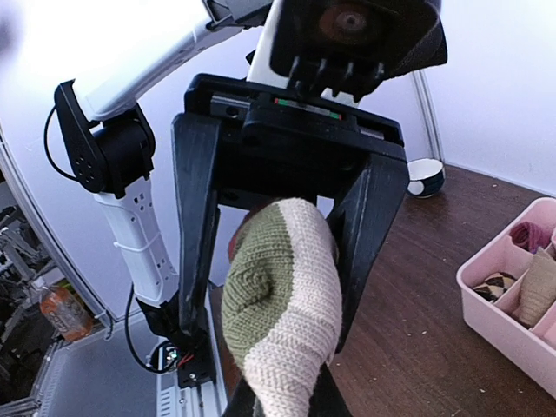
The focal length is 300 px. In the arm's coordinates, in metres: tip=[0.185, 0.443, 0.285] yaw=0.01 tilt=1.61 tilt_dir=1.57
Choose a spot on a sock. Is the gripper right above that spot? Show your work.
Sock: pixel (282, 294)
Spot straight below the gripper: (287, 364)
Error right in the image ≈ 0.012 m
Error up in the image ≈ -0.003 m
Image right, in the arm's axes = (cos(yaw), sin(yaw)) = (cos(0.01), sin(0.01)) = (1.000, 0.010)
Image up, in the arm's axes = (-sin(yaw), cos(yaw)) = (-0.010, 1.000)
Move = error right × image right + error up × image up = 0.012 × (1.000, 0.010) + (-0.003) × (-0.010, 1.000) = (0.012, -0.003) m
Goal = tip + move = (0.185, 0.443) + (0.012, -0.003) = (0.197, 0.440) m
Length of the move = √(0.012² + (-0.003)²) = 0.012 m
Lined up (within 0.02 m)? 0.012 < 0.02, so yes
